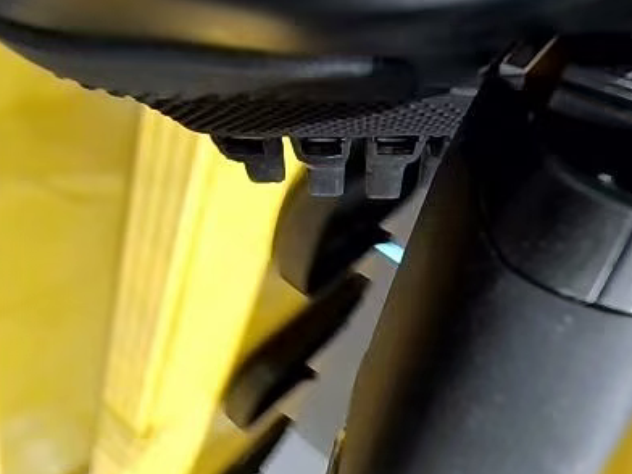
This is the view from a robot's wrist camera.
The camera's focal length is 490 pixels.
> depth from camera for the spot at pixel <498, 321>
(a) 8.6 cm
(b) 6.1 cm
(b) 6.1 cm
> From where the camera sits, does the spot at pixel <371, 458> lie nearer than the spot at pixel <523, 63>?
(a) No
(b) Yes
(a) No
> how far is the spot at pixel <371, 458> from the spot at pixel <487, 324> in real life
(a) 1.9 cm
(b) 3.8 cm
(b) 3.8 cm
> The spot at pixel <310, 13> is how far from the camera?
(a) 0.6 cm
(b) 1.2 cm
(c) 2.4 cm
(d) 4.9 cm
(d) 4.9 cm
